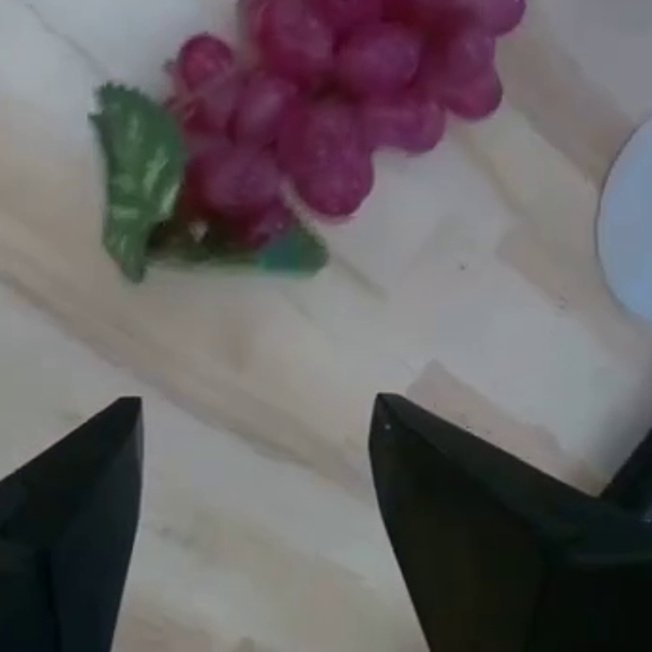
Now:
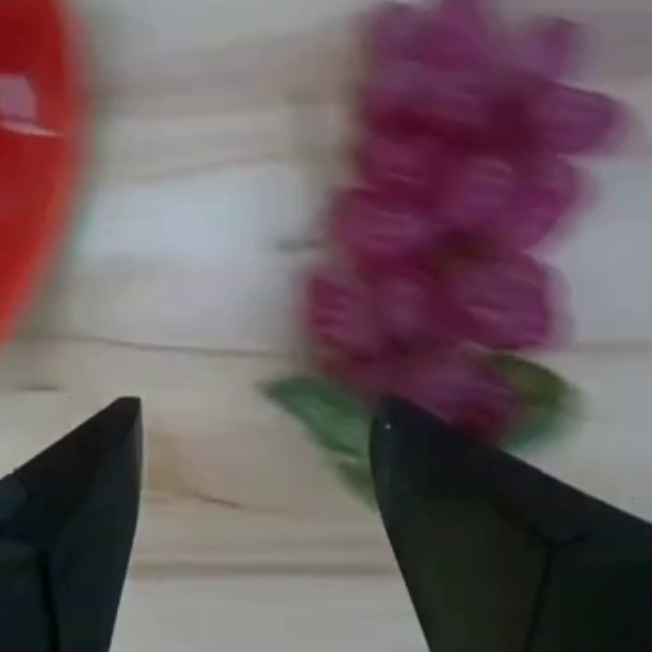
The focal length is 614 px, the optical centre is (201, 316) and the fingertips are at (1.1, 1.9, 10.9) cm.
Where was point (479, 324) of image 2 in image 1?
[307, 156]
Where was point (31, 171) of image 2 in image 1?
out of view
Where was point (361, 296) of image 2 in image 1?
[240, 65]
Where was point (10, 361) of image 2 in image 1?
out of view
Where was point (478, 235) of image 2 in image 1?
[353, 93]
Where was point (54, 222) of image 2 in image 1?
out of view
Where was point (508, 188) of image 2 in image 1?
[400, 74]
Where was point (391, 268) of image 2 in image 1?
[281, 61]
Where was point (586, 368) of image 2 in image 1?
[334, 275]
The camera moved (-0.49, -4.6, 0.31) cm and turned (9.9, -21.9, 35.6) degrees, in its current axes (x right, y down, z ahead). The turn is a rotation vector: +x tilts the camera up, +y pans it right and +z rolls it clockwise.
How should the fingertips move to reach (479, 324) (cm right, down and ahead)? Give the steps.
Same point in image 1: (307, 156)
Lens distortion: small
With the camera's turn undone = (307, 156) rotated by (-9.9, 21.9, -35.6) degrees = (456, 140)
Parallax in y = 140 − 324 = -184 px
Pixels from centre = 140 − 316 = -176 px
Depth = (focal length × move down − pixels from centre × move ahead) ÷ parallax = (614 × (-4.6) − (-176) × 0.31) ÷ (-184) = (-2824.4 − (-54.56)) ÷ (-184) = -2769.84 ÷ (-184) = 15.1 cm
Right of the camera = (x − centre x) × depth ÷ focal length = (479 − 201) × 15.1 ÷ 614 = 6.8 cm
Down from the camera = (y − centre y) × depth ÷ focal length = (324 − 316) × 15.1 ÷ 614 = 0.2 cm
Offset = (right, down, depth) − fingertips = (6.8, 0.2, 15.1) − (1.1, 1.9, 10.9) = (5.7, -1.7, 4.2) cm
Between the fingers? no
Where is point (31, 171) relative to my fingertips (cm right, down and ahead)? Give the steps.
Same point in image 1: out of view, so can't triangulate
Depth by eye ≈ 17.4 cm
Right of the camera = (x − centre x) × depth ÷ focal length = (31 − 201) × 17.4 ÷ 614 = -4.8 cm
Down from the camera = (y − centre y) × depth ÷ focal length = (171 − 316) × 17.4 ÷ 614 = -4.1 cm
Offset = (right, down, depth) − fingertips = (-4.8, -4.1, 17.4) − (1.1, 1.9, 10.9) = (-5.9, -6.0, 6.5) cm
Between the fingers? no
